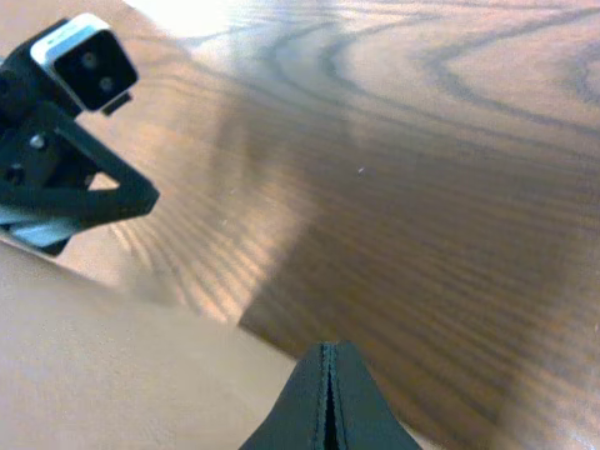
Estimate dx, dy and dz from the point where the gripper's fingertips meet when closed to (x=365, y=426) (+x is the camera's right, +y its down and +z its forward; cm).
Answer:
(0.2, -0.6, -3.8)

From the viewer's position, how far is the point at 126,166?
0.649ft

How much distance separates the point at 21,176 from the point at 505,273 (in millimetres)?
239

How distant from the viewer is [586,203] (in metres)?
0.185

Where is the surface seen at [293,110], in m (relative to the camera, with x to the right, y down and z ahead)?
(-0.005, -0.101, 0.361)

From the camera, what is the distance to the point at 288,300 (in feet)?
0.948

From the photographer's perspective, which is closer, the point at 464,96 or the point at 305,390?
the point at 305,390

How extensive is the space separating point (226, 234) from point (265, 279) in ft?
0.229

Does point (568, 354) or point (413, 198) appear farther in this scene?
point (413, 198)

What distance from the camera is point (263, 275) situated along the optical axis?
313 mm

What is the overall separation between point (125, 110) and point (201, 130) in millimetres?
238

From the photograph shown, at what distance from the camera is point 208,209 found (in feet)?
1.284

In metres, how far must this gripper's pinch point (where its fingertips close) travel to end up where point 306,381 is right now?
0.025

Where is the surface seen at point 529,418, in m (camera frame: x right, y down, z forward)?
(0.103, 0.087, 0.173)

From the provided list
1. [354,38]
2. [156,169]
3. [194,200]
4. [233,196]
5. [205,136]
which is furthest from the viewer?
[156,169]

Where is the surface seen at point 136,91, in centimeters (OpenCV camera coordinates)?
(-24.1, -19.8, 62.1)

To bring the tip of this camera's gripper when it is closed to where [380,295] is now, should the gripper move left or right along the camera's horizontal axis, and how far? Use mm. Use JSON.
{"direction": "right", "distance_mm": 42}

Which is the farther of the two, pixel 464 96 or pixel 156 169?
pixel 156 169

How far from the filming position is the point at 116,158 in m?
0.199

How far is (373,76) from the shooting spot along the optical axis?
0.310m

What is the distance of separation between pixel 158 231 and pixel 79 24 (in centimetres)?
23.7

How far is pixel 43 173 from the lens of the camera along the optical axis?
20.3cm

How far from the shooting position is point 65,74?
228 millimetres

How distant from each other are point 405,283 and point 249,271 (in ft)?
0.446

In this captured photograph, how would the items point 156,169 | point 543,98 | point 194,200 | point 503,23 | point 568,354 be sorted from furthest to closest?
point 156,169, point 194,200, point 503,23, point 543,98, point 568,354

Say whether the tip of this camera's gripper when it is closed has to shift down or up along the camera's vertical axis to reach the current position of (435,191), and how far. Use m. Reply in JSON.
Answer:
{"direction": "up", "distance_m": 0.055}

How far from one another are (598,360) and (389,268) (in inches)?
4.52
